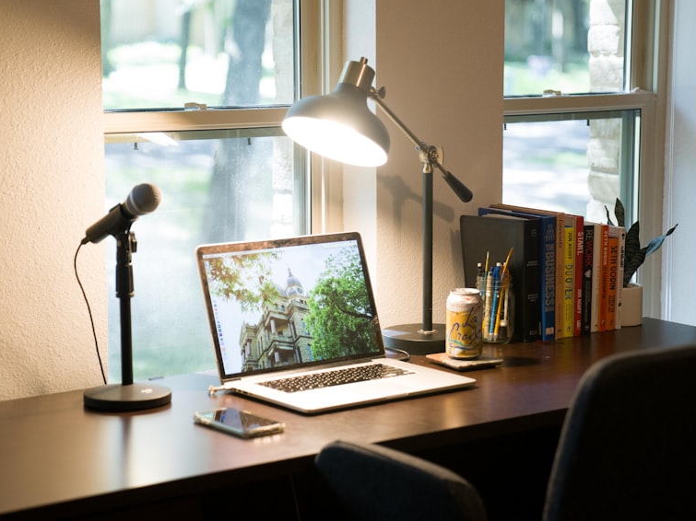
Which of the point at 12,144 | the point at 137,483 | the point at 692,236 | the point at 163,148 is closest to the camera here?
the point at 137,483

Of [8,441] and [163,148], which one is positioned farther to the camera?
[163,148]

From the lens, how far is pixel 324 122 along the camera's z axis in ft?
6.50

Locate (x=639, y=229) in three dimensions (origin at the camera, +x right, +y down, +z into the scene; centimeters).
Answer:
(77, -8, 270)

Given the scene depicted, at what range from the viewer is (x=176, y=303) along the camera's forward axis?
2.22 meters

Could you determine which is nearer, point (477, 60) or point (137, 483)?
point (137, 483)

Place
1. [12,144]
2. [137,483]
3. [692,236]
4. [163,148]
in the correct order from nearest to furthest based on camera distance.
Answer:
[137,483]
[12,144]
[163,148]
[692,236]

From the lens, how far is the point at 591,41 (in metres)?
2.76

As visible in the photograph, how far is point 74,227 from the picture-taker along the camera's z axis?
1901mm

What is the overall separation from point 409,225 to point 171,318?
0.56m

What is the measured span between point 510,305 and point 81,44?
1.04m

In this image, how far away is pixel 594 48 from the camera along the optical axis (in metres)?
2.76

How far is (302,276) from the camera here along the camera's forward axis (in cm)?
203

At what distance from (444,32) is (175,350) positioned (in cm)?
92

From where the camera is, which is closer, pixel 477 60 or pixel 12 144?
pixel 12 144

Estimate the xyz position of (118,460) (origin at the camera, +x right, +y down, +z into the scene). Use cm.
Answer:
(-33, 29, 150)

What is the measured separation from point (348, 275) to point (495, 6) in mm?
763

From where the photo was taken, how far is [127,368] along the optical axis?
1820 mm

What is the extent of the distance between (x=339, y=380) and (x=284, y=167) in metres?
0.62

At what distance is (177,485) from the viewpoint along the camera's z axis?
142 cm

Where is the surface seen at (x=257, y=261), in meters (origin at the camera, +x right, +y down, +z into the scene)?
(-0.17, 0.00, 1.98)

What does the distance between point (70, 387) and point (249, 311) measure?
1.17 ft

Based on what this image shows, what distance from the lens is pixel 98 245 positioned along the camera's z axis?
1.94 m
